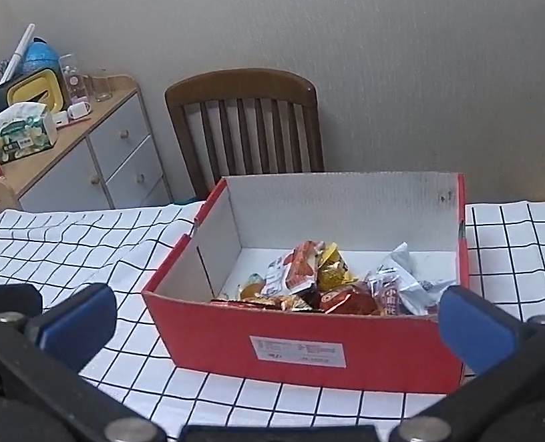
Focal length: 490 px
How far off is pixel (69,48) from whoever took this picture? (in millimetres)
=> 1298 millimetres, roughly.
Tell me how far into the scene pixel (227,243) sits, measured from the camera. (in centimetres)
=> Around 59.2 centimetres.
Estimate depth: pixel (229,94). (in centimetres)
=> About 125.4 centimetres.
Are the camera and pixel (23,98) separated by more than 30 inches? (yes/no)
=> yes
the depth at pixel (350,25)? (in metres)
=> That's 1.134 metres.
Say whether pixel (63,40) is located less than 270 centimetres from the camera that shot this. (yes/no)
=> yes
